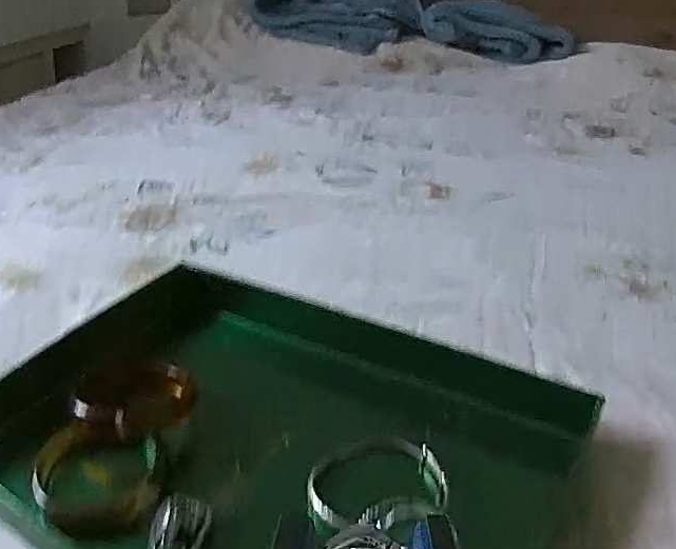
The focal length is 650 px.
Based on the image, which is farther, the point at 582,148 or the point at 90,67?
the point at 90,67

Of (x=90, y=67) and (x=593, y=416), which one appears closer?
(x=593, y=416)

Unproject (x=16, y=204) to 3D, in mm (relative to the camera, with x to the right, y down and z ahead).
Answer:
(-370, -90, 686)

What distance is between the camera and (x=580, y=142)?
908mm

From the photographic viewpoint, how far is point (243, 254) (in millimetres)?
543

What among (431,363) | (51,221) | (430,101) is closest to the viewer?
(431,363)

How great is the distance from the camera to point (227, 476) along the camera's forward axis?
12.43 inches

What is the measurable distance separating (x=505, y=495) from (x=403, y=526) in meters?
0.057

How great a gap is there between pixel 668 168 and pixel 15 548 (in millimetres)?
875

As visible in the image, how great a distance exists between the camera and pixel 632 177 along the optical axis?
0.764m

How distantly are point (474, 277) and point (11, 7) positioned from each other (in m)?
1.870

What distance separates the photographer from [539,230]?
0.594 metres

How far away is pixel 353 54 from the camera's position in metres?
1.396

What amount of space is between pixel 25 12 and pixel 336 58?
44.59 inches

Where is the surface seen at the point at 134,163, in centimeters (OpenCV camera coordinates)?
(-26.0, -14.6, 80.0)

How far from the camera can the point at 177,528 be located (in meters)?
0.268

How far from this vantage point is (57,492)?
0.982 feet
